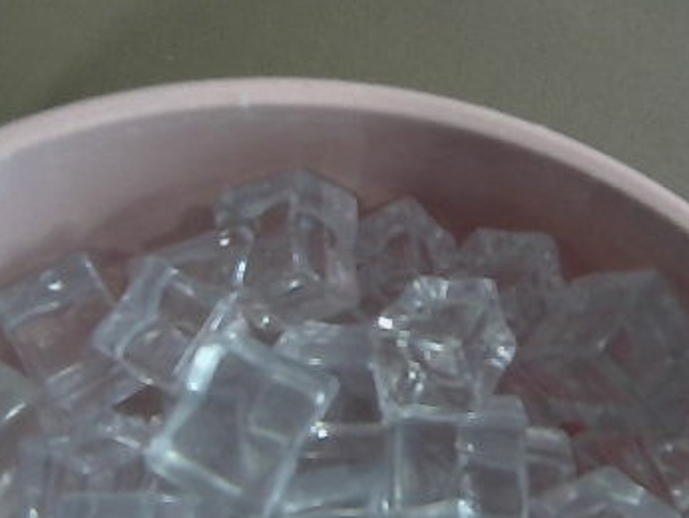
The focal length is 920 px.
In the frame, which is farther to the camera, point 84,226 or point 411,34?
point 411,34

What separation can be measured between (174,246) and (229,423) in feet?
0.129

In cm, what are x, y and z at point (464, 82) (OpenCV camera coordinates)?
(2.9, -4.3, 21.9)

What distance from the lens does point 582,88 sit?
21.9cm

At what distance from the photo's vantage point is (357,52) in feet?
0.717

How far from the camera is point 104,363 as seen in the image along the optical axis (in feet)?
0.573

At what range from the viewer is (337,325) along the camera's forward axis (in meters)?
0.173

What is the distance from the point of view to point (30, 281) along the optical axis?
0.181 metres

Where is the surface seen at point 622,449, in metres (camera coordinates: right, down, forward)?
(0.050, 0.035, 0.166)

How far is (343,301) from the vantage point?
0.174m

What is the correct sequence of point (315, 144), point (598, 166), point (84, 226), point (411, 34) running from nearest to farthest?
1. point (598, 166)
2. point (315, 144)
3. point (84, 226)
4. point (411, 34)

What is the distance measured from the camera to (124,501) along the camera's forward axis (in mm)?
165

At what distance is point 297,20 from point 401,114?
0.344 feet

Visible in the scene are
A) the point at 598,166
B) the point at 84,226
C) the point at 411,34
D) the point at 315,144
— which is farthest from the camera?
the point at 411,34

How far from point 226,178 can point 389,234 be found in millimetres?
34

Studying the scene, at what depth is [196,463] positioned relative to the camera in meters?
0.162

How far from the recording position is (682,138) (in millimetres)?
220

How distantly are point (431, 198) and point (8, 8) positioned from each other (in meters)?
0.113

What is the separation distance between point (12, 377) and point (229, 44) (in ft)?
0.291

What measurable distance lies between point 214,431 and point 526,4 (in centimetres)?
12.5

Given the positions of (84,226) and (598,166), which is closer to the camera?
(598,166)

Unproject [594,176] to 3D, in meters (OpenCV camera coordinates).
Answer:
(0.034, -0.011, 0.122)

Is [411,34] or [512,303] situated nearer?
[512,303]
